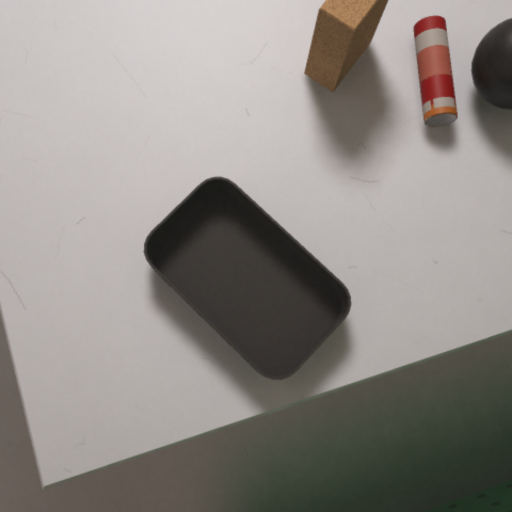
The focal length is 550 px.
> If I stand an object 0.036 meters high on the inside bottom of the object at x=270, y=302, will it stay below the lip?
No.
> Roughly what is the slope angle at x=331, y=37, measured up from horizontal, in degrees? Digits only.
90
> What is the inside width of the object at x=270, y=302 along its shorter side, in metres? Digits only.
0.069
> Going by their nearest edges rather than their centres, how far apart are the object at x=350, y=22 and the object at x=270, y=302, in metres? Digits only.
0.098
